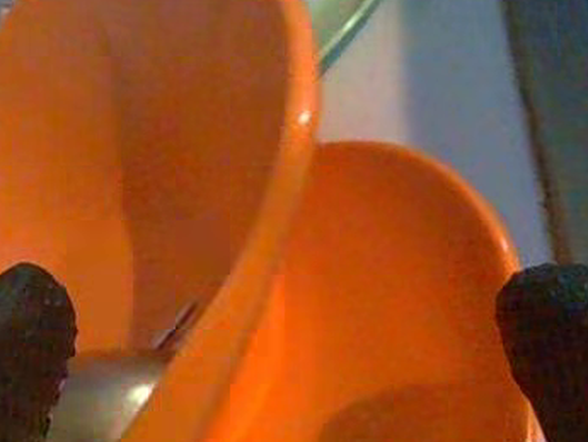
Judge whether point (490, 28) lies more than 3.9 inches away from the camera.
Yep.

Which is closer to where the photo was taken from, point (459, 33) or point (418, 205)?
Point (418, 205).

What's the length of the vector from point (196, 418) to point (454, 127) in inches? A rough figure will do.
5 inches.

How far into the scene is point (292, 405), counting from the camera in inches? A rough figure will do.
6 inches.

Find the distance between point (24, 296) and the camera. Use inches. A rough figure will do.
3 inches.

